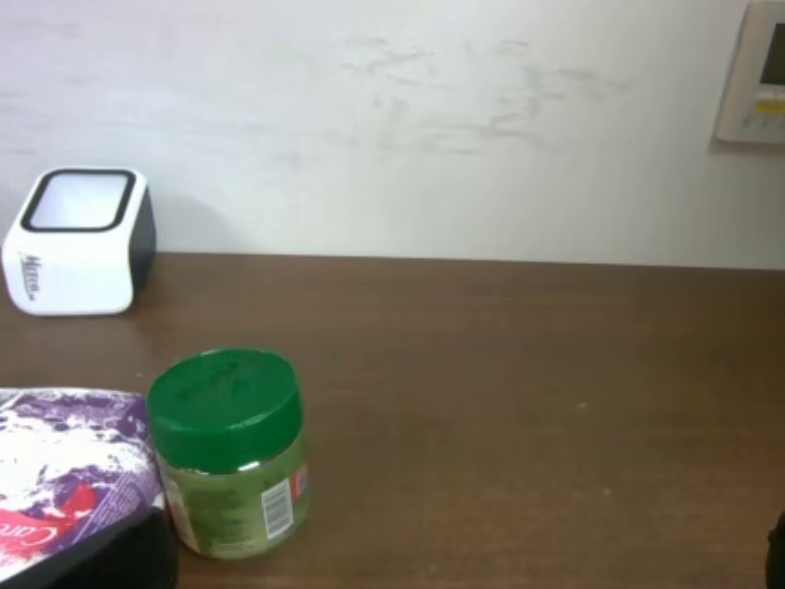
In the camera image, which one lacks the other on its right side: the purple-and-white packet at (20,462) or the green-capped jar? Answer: The green-capped jar
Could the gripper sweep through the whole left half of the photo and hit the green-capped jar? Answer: Yes
